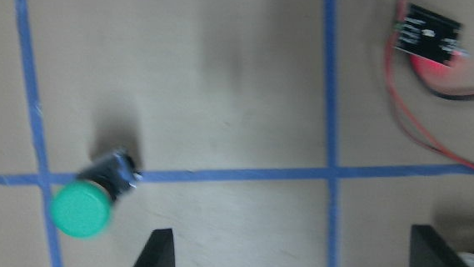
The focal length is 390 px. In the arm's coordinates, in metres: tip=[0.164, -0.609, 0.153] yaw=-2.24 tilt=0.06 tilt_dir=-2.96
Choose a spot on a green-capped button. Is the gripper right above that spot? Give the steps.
Green-capped button: at (82, 205)
Going straight down, the gripper lands at: (265, 135)
Error right in the image: about -0.121 m
Error up in the image: about -0.022 m
Image right, in the arm's axes = (cos(yaw), sin(yaw)) = (cos(-2.24), sin(-2.24)) = (-0.620, -0.784)
Image up, in the arm's axes = (-sin(yaw), cos(yaw)) = (0.784, -0.620)
Move = error right * image right + error up * image up = -0.121 * (-0.620, -0.784) + (-0.022) * (0.784, -0.620) = (0.058, 0.109) m
Goal = tip + move = (0.164, -0.609) + (0.058, 0.109) = (0.222, -0.500) m
Length of the move = sqrt(0.058^2 + 0.109^2) = 0.123 m
Lined up (within 0.02 m)? 0.123 >= 0.02, so no
